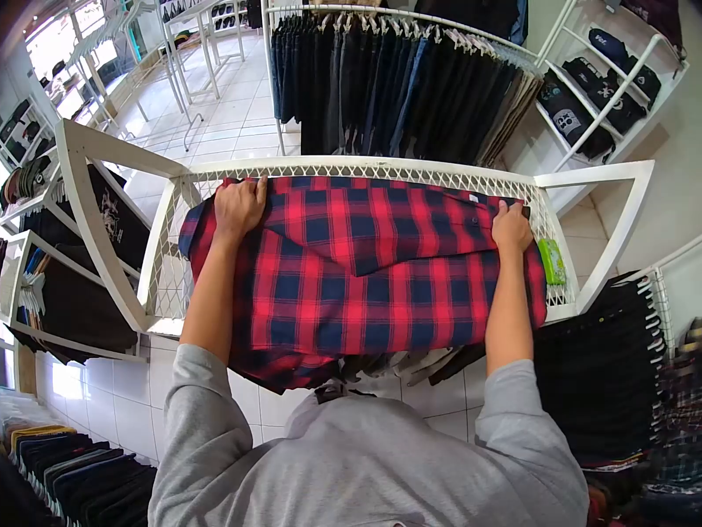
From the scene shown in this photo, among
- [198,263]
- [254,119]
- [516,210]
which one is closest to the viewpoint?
[198,263]

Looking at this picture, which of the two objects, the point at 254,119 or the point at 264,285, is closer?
the point at 264,285

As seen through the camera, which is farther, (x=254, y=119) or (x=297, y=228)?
(x=254, y=119)

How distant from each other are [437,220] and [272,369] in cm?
40.5

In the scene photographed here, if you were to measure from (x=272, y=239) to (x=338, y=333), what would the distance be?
0.198 meters

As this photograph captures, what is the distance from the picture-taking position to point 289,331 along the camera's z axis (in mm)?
439

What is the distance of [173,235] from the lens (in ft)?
1.576

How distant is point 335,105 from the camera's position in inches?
50.09

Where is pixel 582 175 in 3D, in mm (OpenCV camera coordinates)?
(549, -211, 443)

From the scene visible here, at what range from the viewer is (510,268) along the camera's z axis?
1.428ft

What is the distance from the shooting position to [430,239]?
0.463 meters

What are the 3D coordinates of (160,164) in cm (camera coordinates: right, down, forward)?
(-43.8, -22.1, 47.3)

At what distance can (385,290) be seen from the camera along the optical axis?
454 millimetres

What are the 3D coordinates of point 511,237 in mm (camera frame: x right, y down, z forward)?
(308, -51, 453)

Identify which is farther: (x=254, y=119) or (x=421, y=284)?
(x=254, y=119)

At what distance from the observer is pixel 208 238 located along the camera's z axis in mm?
458

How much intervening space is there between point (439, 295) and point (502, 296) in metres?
0.116

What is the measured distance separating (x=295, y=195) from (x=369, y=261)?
186 mm

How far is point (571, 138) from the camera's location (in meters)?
0.964

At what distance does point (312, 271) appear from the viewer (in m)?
0.455

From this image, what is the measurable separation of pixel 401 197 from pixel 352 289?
0.670 feet

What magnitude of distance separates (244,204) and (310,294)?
0.193 metres

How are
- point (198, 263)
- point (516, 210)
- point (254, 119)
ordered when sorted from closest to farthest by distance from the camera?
point (198, 263), point (516, 210), point (254, 119)
